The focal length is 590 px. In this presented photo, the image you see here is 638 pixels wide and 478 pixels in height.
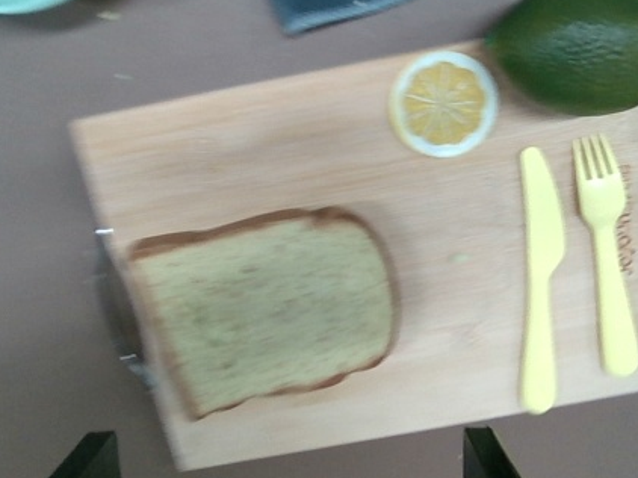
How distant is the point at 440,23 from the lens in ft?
1.05

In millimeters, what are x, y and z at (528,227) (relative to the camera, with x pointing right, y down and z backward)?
(124, -7, -344)

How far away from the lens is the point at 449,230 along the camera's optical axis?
0.35 meters

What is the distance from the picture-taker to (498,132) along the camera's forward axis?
0.33 metres

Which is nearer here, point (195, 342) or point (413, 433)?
point (195, 342)

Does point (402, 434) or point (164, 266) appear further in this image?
point (402, 434)

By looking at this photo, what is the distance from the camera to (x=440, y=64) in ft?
1.03

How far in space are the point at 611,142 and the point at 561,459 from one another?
22.3 cm

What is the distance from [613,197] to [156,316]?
0.27 meters

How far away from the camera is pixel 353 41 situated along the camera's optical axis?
0.32 m

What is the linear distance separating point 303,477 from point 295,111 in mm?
252

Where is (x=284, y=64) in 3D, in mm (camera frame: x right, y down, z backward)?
(-19, -98, -325)

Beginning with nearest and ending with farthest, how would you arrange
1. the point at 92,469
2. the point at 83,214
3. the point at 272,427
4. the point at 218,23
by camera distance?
the point at 92,469 → the point at 218,23 → the point at 83,214 → the point at 272,427

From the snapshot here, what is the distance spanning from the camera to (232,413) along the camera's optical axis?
1.272ft

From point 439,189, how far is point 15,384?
29.9cm

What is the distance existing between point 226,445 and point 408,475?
0.423 ft

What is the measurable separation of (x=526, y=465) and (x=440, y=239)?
7.19 inches

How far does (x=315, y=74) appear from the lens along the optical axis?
0.32m

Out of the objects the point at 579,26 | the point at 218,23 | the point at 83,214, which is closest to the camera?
the point at 579,26

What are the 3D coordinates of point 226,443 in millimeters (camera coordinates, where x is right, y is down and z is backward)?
(-62, 137, -394)

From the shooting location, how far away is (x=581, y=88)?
267 millimetres

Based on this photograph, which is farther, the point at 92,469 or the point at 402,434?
the point at 402,434

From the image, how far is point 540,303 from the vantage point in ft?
1.17
